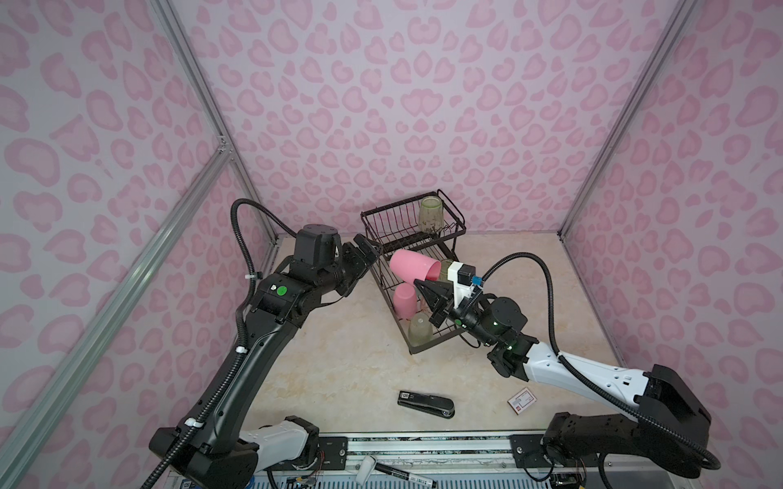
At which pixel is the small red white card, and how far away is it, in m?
(524, 399), 0.822 m
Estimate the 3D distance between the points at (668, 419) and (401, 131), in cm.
89.4
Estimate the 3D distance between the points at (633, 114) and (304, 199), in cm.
107.0
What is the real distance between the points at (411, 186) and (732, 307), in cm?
88.3
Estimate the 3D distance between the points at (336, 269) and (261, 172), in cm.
68.2
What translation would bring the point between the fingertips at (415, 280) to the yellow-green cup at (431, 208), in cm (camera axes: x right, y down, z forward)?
5.7, -20.0, 23.9
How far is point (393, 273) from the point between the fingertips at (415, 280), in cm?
7.5
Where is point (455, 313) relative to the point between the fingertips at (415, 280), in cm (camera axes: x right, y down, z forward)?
7.9, 6.6, -5.0
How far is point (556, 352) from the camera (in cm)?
55.1
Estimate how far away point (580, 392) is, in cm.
51.1
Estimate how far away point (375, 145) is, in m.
0.981
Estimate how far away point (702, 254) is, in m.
0.704
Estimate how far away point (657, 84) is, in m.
0.805
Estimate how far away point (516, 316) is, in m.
0.554
